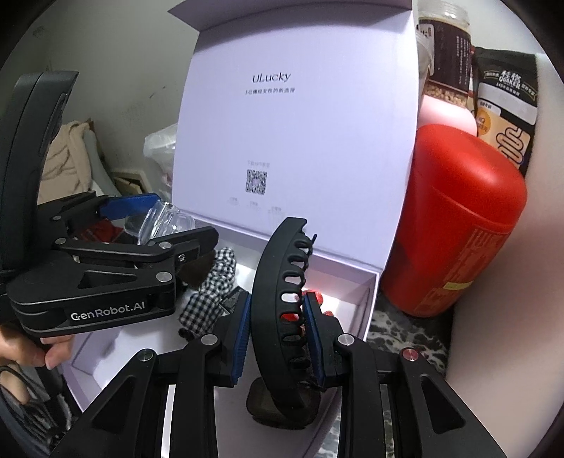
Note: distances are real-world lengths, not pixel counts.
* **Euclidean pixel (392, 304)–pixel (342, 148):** 6 in
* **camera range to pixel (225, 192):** 7 in
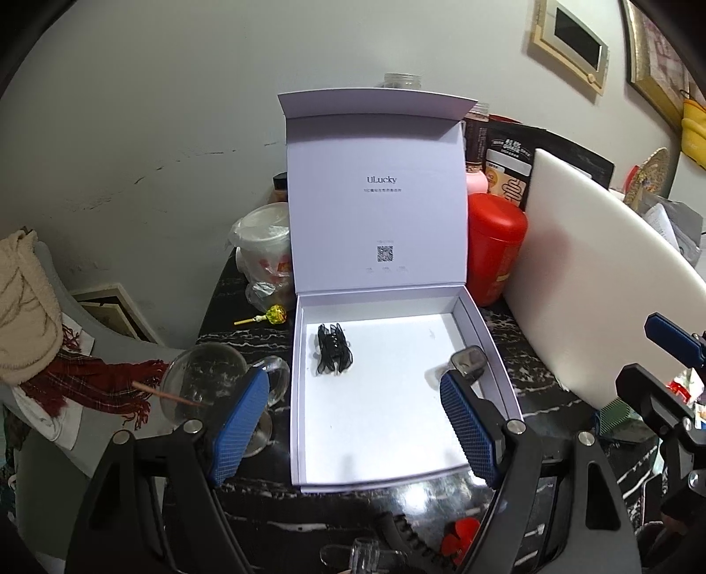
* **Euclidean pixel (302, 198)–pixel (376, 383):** 9 in
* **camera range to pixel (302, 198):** 12 in
